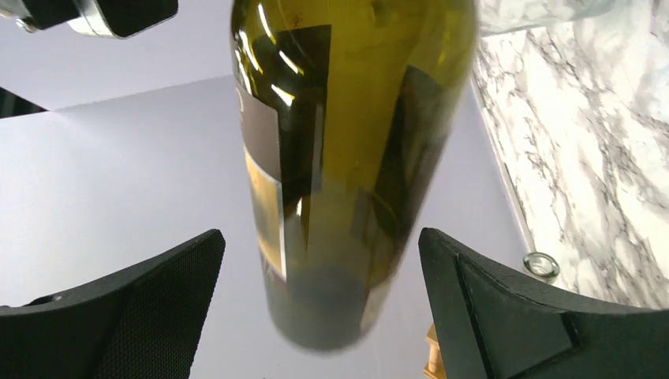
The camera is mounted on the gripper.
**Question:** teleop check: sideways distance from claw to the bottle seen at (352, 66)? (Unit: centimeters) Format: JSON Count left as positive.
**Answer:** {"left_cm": -1.1}

